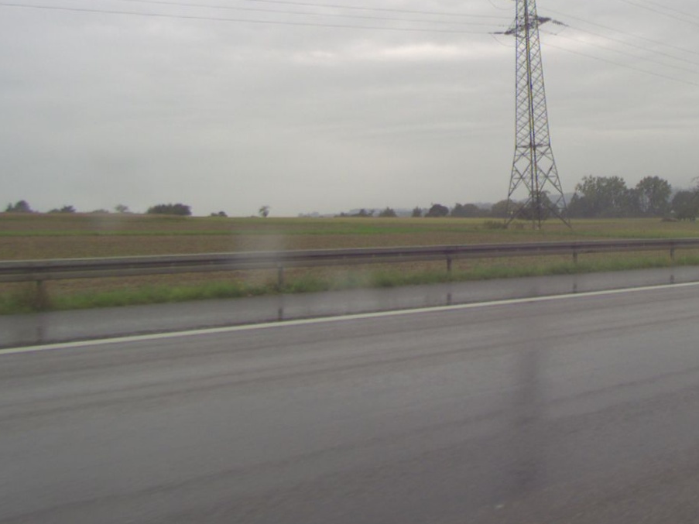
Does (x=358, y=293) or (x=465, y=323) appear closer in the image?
(x=465, y=323)

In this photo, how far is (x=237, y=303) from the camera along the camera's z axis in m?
12.7

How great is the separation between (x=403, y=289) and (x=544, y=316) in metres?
4.44

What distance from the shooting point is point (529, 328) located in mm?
9278

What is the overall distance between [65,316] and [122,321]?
209cm

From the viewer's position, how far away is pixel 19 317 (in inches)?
453

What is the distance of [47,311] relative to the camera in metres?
12.5

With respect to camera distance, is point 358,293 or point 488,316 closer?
point 488,316

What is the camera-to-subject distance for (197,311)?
1189cm

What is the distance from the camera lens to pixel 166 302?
13012 millimetres

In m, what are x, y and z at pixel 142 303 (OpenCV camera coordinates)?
(-3.18, 0.61, 13.13)

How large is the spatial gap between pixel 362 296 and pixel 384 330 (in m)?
3.53

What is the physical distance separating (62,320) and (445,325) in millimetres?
5186

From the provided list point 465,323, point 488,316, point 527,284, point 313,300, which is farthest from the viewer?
point 527,284

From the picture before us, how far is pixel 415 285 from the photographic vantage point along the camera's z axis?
48.6 feet

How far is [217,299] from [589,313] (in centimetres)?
613

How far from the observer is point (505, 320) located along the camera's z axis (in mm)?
10081

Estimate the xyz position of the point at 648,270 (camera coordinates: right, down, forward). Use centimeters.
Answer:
(709, 24, 1740)

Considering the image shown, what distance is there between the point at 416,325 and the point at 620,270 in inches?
390

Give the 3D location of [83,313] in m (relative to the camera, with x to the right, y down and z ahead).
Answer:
(-3.69, 0.68, 11.98)

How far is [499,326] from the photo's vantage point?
9358mm

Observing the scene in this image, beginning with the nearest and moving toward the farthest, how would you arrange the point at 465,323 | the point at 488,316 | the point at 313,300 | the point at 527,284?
the point at 465,323
the point at 488,316
the point at 313,300
the point at 527,284
